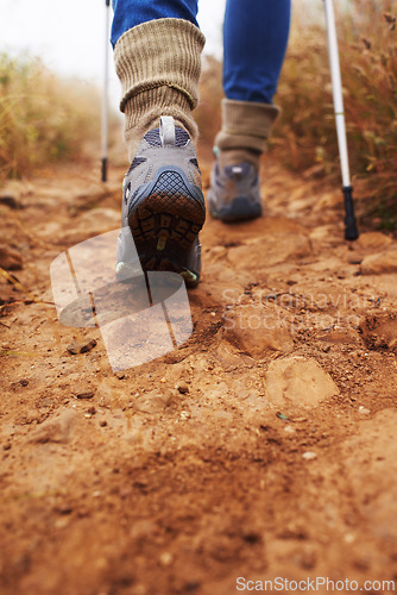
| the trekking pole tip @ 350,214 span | 4in |
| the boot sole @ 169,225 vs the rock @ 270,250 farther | the rock |
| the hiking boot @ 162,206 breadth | 4in |
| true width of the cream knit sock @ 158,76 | 4in |
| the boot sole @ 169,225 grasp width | 4in |
